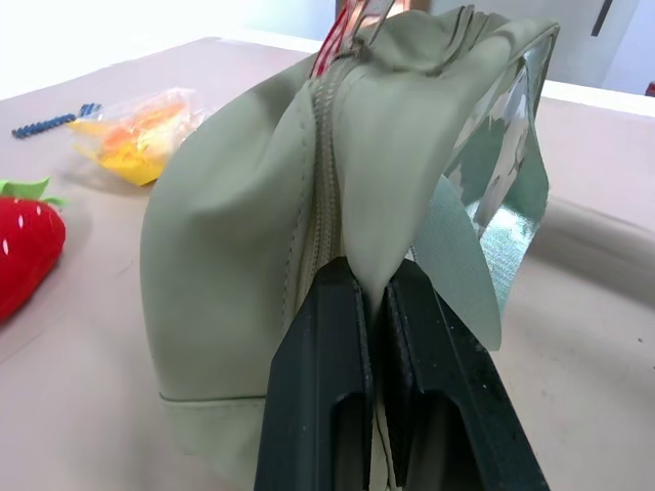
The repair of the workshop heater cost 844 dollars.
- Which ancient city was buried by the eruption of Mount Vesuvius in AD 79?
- Pompeii
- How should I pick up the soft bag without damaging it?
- Grip a fold of the material gently and lift slowly so the zipper and seams aren't strained.
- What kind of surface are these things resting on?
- A pale, pinkish-beige tabletop
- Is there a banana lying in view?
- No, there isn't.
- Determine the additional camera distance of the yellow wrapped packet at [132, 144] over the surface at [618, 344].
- 9.3 cm
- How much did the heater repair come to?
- The heater repair came to 844 dollars.
